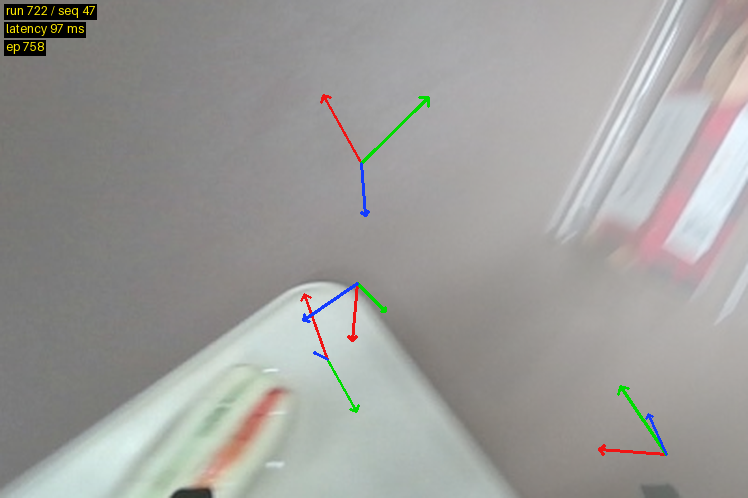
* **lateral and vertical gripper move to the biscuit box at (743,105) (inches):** 5 right / 4 up
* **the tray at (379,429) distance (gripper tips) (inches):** 12
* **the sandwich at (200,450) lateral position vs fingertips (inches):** 6 left
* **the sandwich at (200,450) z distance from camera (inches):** 18
